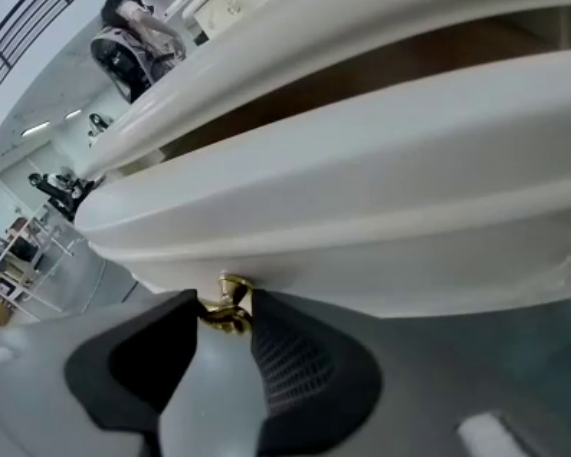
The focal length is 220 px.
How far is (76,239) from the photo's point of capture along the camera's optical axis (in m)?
2.30

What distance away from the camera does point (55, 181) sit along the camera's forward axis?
73.36 inches

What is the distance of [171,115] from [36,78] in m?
4.32

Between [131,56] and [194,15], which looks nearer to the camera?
[194,15]

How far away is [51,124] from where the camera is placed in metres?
2.71

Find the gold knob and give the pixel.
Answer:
(227, 298)

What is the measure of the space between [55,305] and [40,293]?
101.3 centimetres

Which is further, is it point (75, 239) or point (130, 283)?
point (75, 239)

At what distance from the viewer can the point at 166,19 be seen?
112.4 centimetres

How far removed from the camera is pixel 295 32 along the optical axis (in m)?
0.06

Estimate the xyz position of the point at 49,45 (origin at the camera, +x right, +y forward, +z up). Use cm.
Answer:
(-326.8, 117.3, 255.5)

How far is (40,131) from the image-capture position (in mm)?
2593

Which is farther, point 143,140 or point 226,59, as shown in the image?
point 143,140

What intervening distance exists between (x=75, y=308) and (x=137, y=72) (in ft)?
6.37

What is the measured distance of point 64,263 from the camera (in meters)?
1.99

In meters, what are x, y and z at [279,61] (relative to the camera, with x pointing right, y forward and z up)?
(0.001, 0.067, 0.061)

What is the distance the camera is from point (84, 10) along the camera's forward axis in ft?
3.85

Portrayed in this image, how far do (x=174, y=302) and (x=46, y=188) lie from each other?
3470 mm
